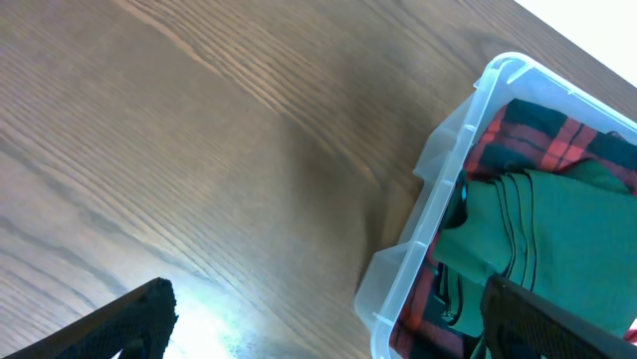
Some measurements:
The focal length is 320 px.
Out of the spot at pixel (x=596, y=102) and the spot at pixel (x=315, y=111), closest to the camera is the spot at pixel (x=596, y=102).
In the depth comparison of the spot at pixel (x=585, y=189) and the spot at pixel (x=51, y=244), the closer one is the spot at pixel (x=585, y=189).
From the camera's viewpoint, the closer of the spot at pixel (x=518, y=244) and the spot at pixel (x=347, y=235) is the spot at pixel (x=518, y=244).
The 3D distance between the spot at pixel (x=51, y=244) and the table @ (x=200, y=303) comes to one hundred fifty-one millimetres.
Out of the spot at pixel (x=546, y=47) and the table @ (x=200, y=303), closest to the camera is the table @ (x=200, y=303).
